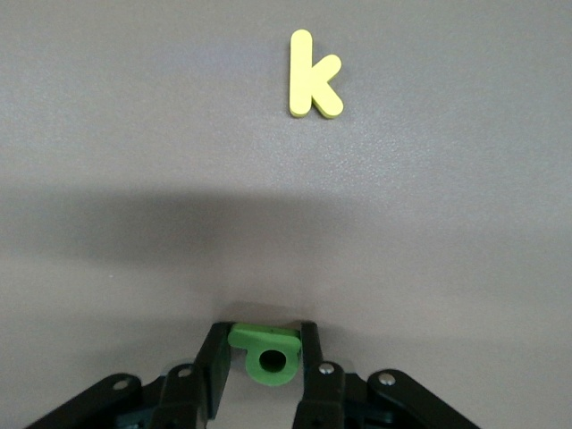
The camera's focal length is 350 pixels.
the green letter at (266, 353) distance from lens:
15.4 cm.
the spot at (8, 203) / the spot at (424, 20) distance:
19.4 cm.
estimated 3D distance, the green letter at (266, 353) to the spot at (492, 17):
17.6 cm.
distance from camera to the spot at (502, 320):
16.0 cm.
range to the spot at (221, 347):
14.0 cm.
